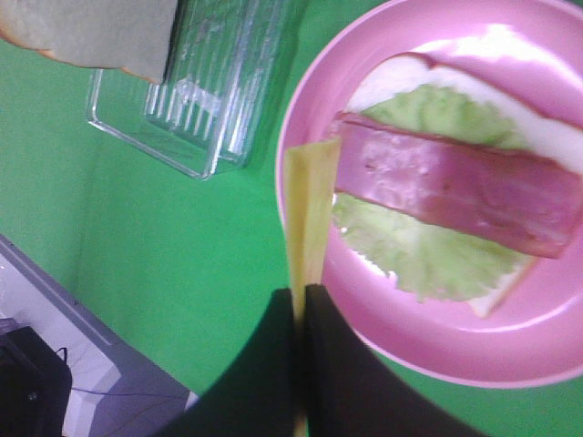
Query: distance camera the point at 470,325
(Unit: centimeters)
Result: roughly 25.9 centimeters
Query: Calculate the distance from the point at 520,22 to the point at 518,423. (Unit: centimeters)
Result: roughly 21.6 centimeters
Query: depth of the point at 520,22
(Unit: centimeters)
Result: roughly 23.0 centimeters
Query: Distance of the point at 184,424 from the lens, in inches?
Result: roughly 2.5 inches
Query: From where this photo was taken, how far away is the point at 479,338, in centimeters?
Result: roughly 25.4 centimeters
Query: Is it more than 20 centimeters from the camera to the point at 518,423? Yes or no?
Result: yes
